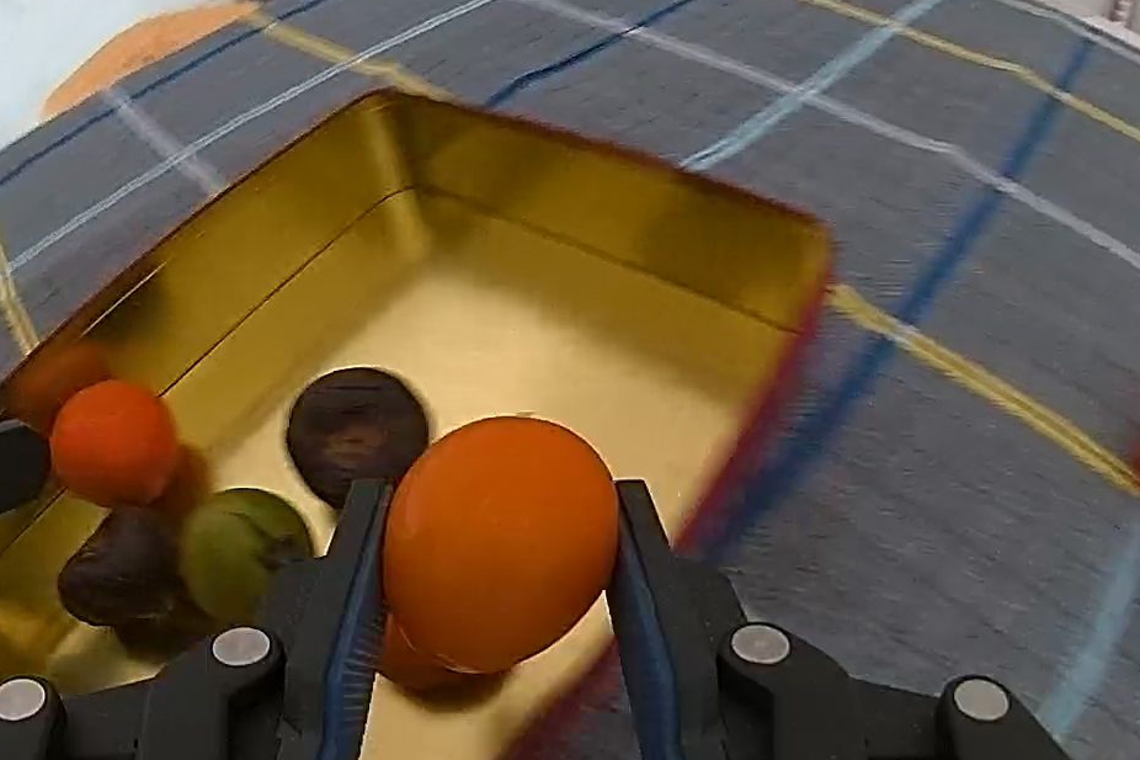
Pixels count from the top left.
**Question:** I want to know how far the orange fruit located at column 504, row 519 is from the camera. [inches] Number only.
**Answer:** 3.8

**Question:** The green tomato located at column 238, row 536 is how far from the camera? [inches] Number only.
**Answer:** 6.5

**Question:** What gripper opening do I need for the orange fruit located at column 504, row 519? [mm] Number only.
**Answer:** 32

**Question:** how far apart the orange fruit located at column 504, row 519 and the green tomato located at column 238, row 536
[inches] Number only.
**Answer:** 3.7

